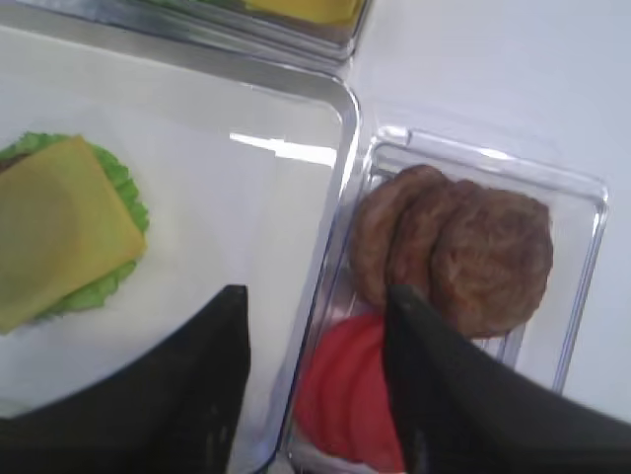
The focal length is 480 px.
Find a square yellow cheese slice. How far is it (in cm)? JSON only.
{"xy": [54, 227], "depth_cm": 27.2}
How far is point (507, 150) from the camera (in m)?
0.313
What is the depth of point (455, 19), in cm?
32.1
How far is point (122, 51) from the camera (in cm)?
32.5
